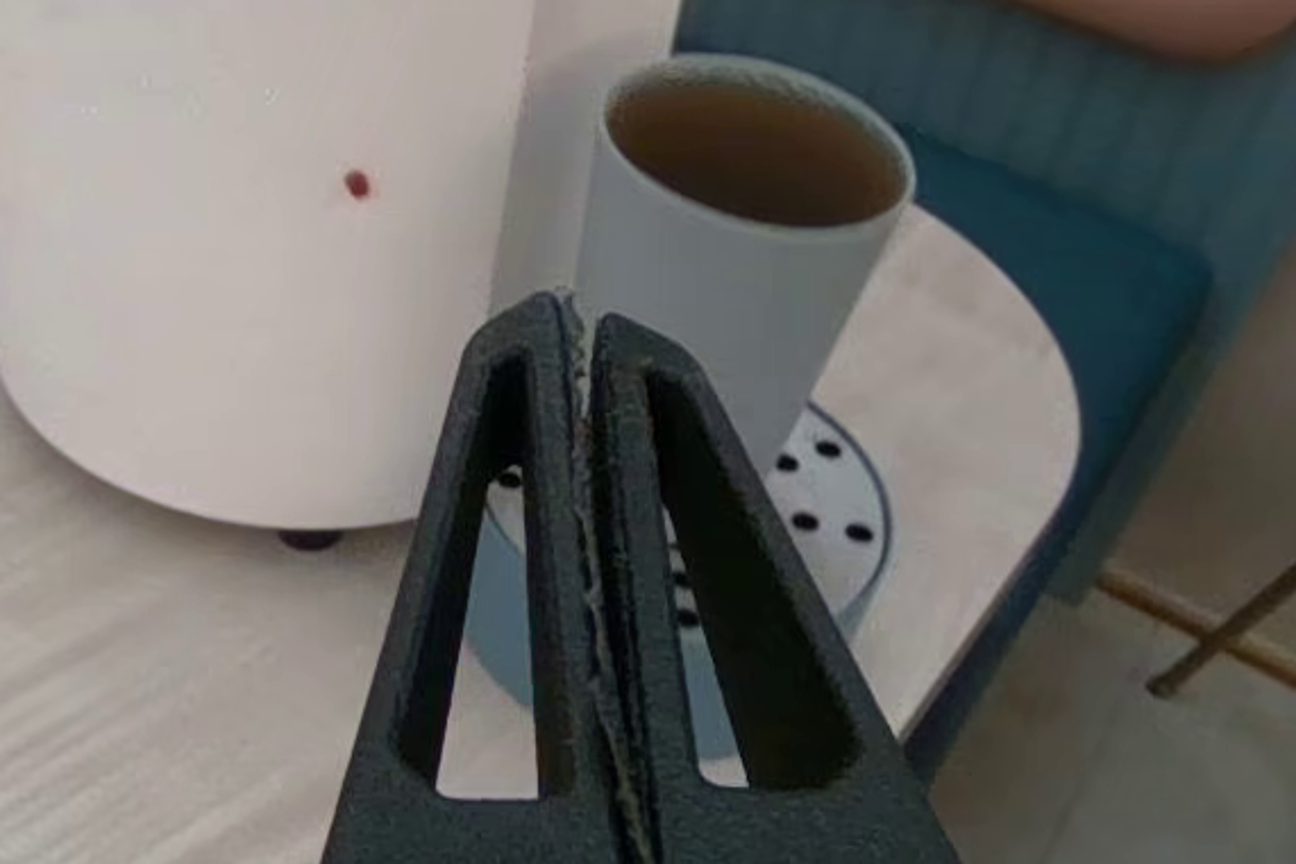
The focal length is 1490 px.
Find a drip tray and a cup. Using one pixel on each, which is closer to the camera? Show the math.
Drip tray: pixel (825, 481), depth ≈ 42.8 cm
Cup: pixel (745, 171), depth ≈ 38.3 cm
Compare the depths: 38.3 < 42.8
Closer to the camera: cup
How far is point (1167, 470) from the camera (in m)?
1.43
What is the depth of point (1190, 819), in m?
1.35
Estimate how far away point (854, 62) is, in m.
1.35
